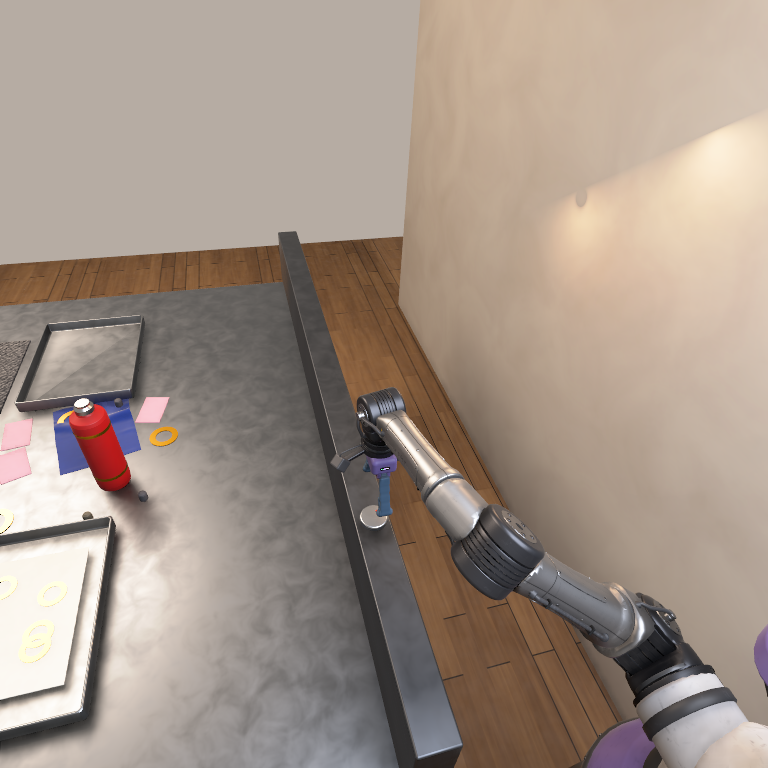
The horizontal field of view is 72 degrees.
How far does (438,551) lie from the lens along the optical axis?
7.287 ft

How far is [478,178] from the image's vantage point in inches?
89.27

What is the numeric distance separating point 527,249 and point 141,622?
66.32 inches

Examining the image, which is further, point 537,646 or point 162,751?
point 537,646

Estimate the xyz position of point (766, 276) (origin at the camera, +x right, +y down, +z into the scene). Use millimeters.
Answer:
(780, -219, 1069)

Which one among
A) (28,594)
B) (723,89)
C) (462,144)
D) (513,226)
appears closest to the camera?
(723,89)

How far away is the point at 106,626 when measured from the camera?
1152 mm

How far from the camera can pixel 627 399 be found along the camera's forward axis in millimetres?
1526

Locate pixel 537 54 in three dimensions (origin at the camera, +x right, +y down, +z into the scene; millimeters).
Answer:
(507, -1089, 1732)

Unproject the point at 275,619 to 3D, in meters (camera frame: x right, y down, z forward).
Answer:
(-0.244, 0.531, 1.181)

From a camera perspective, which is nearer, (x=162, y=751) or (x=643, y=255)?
(x=162, y=751)

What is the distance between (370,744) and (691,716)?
590 millimetres

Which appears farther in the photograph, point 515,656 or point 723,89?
point 515,656

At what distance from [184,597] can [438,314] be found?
2.121m

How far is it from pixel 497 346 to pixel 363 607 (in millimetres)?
1428

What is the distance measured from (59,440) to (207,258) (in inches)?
113.29

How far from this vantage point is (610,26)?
1.398m

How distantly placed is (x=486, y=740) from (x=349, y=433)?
1.166 metres

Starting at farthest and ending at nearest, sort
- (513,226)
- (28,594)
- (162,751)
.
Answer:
(513,226)
(28,594)
(162,751)

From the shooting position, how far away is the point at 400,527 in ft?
7.562

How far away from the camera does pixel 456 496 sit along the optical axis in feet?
2.334

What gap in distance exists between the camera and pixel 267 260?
13.711 feet

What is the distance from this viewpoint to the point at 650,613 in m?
0.788
